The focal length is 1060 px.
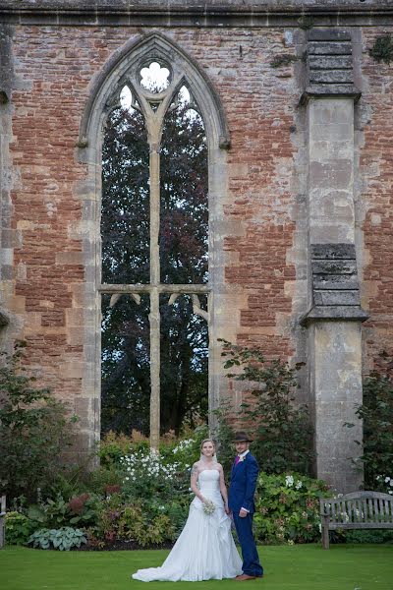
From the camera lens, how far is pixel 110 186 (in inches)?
844

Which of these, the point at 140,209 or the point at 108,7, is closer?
the point at 108,7

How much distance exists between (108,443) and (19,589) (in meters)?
8.09

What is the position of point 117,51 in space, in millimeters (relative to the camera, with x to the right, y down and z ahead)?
(-1080, -3321, 14453)

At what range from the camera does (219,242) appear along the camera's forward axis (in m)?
14.2

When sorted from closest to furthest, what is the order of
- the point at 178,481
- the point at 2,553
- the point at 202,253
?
the point at 2,553 → the point at 178,481 → the point at 202,253

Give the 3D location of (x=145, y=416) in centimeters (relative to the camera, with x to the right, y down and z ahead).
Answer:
(-98, 235, 2047)

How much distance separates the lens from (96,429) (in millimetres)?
13883

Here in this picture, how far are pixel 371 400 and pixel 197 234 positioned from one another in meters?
8.14

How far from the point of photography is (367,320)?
1407 cm

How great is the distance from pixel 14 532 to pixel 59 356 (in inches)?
108

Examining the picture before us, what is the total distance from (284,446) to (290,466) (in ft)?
0.84

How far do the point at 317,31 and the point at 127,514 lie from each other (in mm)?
6994

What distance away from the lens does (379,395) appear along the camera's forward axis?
13.4 m

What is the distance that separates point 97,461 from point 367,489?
11.5 feet

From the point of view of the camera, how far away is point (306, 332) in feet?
45.9

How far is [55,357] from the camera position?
45.6 feet

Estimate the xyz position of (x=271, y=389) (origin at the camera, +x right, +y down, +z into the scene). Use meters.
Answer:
(0.95, 1.20, 13.38)

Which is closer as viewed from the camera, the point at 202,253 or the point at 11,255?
the point at 11,255

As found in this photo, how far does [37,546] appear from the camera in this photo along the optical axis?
11648mm

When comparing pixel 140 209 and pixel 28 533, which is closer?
pixel 28 533

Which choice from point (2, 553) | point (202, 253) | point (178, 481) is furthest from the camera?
point (202, 253)

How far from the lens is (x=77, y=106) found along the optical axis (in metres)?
14.3
